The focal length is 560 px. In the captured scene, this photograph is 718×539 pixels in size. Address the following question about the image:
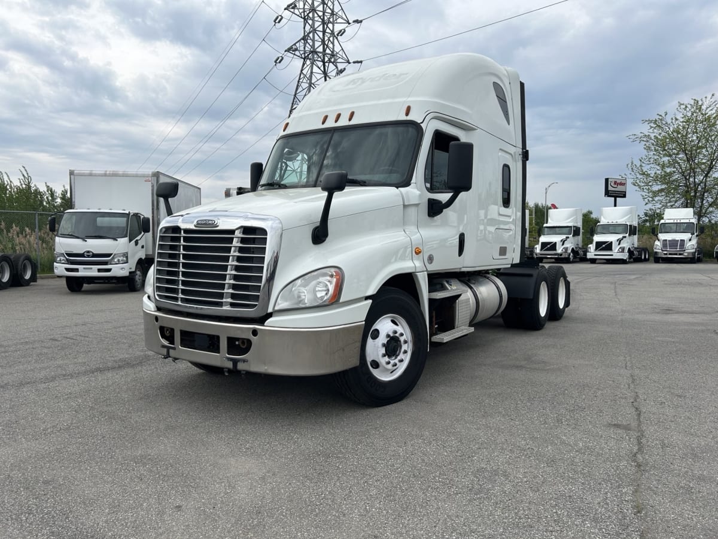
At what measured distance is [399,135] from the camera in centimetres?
559

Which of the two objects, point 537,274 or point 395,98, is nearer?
point 395,98

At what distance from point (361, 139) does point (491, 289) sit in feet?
9.87

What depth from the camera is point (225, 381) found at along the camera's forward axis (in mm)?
5801

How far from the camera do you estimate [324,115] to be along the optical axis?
6.20 metres

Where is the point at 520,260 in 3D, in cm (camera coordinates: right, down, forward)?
(251, -13, 870)

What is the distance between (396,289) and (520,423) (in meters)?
1.53

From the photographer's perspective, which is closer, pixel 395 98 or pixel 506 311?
pixel 395 98

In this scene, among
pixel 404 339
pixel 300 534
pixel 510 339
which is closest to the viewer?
pixel 300 534

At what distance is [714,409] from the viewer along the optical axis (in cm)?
486

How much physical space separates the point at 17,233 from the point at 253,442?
67.1 feet

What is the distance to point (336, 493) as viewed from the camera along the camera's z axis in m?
3.30

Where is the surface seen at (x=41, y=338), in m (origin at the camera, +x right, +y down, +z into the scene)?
(-4.63, 1.01, 8.16)

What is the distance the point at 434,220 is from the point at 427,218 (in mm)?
143

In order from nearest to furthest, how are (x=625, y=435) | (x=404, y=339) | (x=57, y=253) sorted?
(x=625, y=435) → (x=404, y=339) → (x=57, y=253)

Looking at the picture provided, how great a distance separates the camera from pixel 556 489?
3334mm

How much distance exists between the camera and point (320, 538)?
2830mm

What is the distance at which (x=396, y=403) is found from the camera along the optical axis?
196 inches

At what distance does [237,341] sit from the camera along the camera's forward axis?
4.36 m

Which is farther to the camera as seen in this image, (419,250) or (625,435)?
(419,250)

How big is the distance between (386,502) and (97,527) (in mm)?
1545

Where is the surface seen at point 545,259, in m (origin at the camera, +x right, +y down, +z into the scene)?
(12.57, -0.71, 37.75)

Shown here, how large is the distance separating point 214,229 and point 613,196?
60961 millimetres
